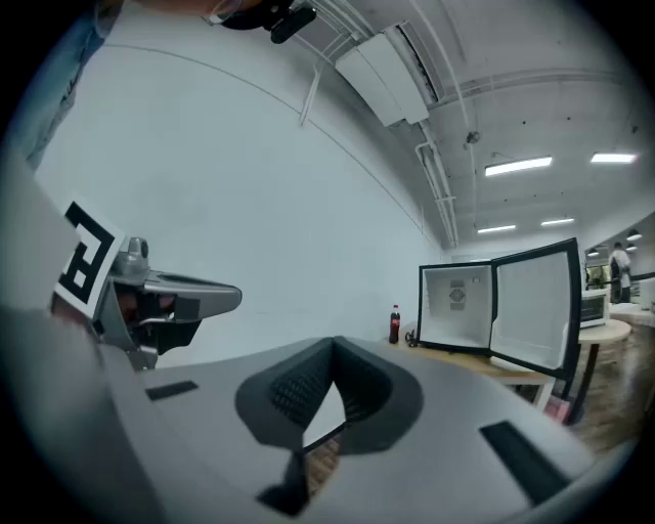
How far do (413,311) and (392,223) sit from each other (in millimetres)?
1331

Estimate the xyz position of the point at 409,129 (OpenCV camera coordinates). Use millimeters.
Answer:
(982, -1620, 1406)

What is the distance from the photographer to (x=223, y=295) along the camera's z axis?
0.138 metres

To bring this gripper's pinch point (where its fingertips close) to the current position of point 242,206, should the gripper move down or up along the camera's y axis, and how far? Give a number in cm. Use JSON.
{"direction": "up", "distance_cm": 28.2}

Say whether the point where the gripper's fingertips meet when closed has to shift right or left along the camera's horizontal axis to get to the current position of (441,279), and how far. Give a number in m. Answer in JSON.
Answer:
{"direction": "right", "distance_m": 0.748}

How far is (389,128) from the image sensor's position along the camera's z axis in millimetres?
1744

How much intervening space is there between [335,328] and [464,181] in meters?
3.950

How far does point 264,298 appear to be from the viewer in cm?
61.8

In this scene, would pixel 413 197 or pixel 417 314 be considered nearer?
pixel 417 314

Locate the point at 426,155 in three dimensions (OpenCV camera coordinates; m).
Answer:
(1.312, -1.448, 1.635)

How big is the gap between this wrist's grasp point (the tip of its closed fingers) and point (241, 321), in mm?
582

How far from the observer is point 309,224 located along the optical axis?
81.5 centimetres

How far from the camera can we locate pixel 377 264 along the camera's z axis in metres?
1.305

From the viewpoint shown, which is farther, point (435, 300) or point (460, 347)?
point (435, 300)

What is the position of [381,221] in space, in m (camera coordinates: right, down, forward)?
(0.502, -0.389, 1.428)

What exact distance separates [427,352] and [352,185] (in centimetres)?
125.9

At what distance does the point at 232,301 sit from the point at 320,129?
4.222ft

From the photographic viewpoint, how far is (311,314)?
2.565ft

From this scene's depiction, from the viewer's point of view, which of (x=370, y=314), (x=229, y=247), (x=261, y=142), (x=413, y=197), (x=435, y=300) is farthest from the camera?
(x=413, y=197)

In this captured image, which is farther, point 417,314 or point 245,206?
point 417,314

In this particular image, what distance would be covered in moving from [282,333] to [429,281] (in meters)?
0.930

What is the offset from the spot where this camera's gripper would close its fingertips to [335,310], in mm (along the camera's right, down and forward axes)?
(40, 245, 796)

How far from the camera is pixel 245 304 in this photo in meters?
0.557

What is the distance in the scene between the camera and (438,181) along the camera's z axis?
2143 mm

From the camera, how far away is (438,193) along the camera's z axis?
236.2 cm

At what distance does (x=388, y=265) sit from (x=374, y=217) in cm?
49.8

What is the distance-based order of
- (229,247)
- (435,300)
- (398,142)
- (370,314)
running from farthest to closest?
(398,142), (370,314), (435,300), (229,247)
